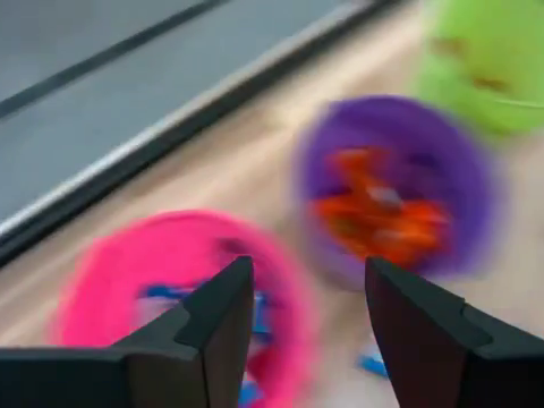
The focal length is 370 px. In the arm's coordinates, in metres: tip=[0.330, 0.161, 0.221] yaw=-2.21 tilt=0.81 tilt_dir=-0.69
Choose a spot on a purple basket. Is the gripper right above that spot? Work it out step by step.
Purple basket: pixel (439, 169)
Spot straight below the gripper: (276, 348)
Gap right in the picture: about 0.135 m
Gap up in the picture: about 0.135 m
Picture right, in the arm's axes = (cos(yaw), sin(yaw)) = (cos(-2.21), sin(-2.21)) = (-0.597, -0.803)
Picture up, in the arm's axes = (-sin(yaw), cos(yaw)) = (0.803, -0.597)
Move = gap right * picture right + gap up * picture up = 0.135 * (-0.597, -0.803) + 0.135 * (0.803, -0.597) = (0.028, -0.189) m
Target = tip + move = (0.330, 0.161) + (0.028, -0.189) = (0.358, -0.028) m
Length of the move = sqrt(0.028^2 + (-0.189)^2) = 0.191 m
Lined up (within 0.02 m)? 0.191 >= 0.02, so no
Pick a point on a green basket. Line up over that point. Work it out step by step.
Green basket: pixel (527, 44)
Spot straight below the gripper: (276, 348)
Gap right in the picture: about 0.251 m
Gap up in the picture: about 0.280 m
Picture right, in the arm's axes = (cos(yaw), sin(yaw)) = (cos(-2.21), sin(-2.21)) = (-0.597, -0.803)
Picture up, in the arm's axes = (-sin(yaw), cos(yaw)) = (0.803, -0.597)
Move = gap right * picture right + gap up * picture up = 0.251 * (-0.597, -0.803) + 0.280 * (0.803, -0.597) = (0.075, -0.369) m
Target = tip + move = (0.330, 0.161) + (0.075, -0.369) = (0.405, -0.208) m
Length of the move = sqrt(0.075^2 + (-0.369)^2) = 0.377 m
Already lined up (within 0.02 m)? 0.377 >= 0.02, so no
